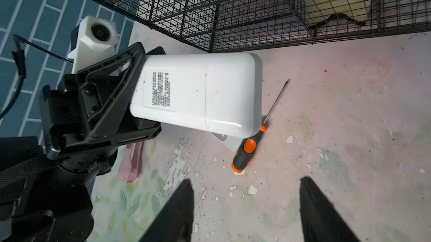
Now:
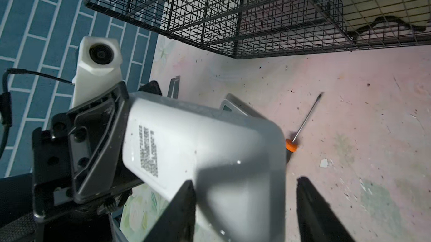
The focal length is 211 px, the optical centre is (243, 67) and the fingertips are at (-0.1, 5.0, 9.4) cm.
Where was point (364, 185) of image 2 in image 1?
[322, 153]
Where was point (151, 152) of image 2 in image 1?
[164, 89]
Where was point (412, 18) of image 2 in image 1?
[356, 17]
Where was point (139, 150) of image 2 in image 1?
[151, 92]
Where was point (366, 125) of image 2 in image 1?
[323, 103]
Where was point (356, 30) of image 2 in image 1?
[316, 24]
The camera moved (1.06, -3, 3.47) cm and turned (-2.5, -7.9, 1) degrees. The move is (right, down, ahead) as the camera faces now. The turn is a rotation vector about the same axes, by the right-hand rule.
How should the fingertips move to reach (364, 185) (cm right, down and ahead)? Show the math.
In image 1: (322, 153)
Lens distortion: small
Corrected for the turn = (322, 153) rotated by (2.5, 7.9, -1) degrees = (357, 146)
Shift in y = 146 - 185 = -39 px
Pixels from centre = 146 - 67 = 79 px
Depth = (focal length · move down - pixels from centre · move ahead) / shift = (211 · (-3) - 79 · 3.47) / (-39) = (-633 - 274.13) / (-39) = -907.13 / (-39) = 23.3 cm
Right of the camera ≈ 13.4 cm
Down from the camera ≈ 12.1 cm
From the fingertips = (right, down, depth) - fingertips = (13.4, 12.1, 23.3) - (-0.1, 5.0, 9.4) = (13.5, 7.1, 13.9) cm
Is that point where the fingertips would close? no
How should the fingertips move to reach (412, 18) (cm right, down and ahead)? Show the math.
In image 1: (356, 17)
Lens distortion: small, but non-square pixels can throw off triangulation
Depth ≈ 20.6 cm
Right of the camera ≈ 16.5 cm
Down from the camera ≈ -4.6 cm
From the fingertips = (right, down, depth) - fingertips = (16.5, -4.6, 20.6) - (-0.1, 5.0, 9.4) = (16.6, -9.6, 11.2) cm
Is that point where the fingertips would close? no
